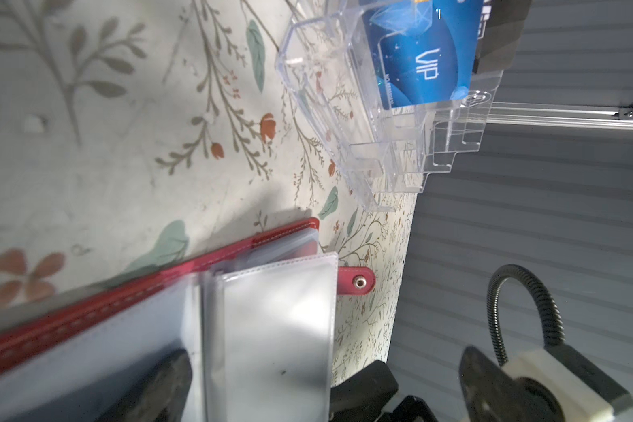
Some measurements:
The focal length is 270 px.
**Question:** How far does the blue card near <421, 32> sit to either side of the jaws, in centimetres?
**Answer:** right by 4.9

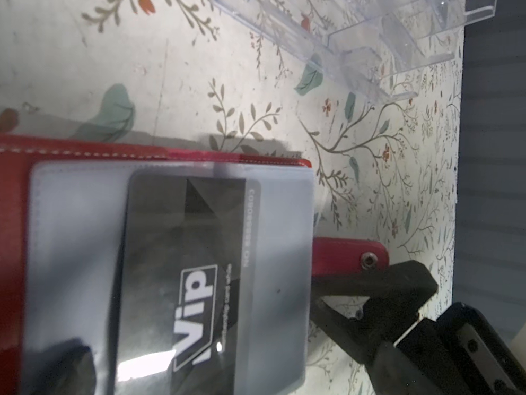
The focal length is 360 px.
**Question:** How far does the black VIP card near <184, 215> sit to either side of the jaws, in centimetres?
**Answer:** left by 1.4

